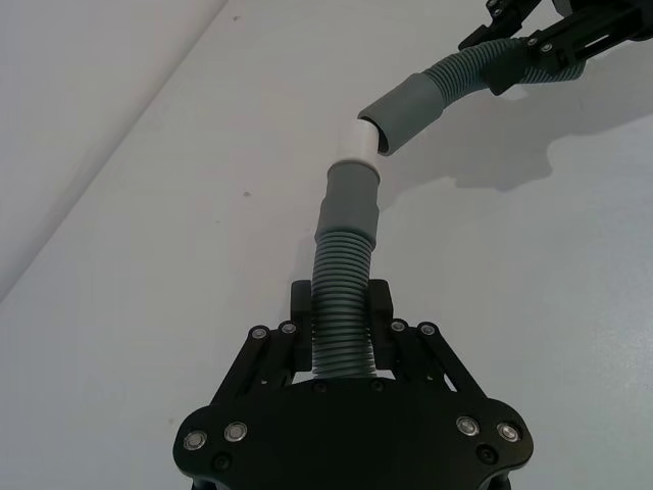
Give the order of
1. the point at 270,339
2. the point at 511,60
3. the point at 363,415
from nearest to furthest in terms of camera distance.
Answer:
the point at 363,415 < the point at 270,339 < the point at 511,60

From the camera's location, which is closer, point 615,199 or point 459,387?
point 459,387

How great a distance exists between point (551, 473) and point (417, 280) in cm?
10.0

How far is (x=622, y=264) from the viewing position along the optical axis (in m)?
0.208

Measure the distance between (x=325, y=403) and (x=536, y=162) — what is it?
9.24 inches

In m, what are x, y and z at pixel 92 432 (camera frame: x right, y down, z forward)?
(-0.107, 0.085, 0.182)

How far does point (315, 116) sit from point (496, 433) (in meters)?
0.269

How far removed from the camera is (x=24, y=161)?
12.79 inches

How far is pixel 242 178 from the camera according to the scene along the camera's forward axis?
0.912ft

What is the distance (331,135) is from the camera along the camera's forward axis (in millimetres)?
298

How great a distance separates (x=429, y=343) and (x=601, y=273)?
0.438 ft

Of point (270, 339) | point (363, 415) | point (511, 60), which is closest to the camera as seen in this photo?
point (363, 415)

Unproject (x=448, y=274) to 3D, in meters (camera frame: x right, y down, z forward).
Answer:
(0.066, 0.015, 0.214)

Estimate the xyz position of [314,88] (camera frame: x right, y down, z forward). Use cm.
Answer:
(-0.9, -13.4, 33.9)

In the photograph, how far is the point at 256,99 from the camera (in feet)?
1.108

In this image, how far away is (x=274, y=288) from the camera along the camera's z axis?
0.220m

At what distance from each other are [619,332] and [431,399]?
143 millimetres

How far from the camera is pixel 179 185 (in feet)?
0.925

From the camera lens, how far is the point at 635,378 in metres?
0.173

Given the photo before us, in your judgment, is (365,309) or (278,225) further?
(278,225)

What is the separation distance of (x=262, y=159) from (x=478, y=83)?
151 millimetres

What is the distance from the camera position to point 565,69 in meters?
0.187
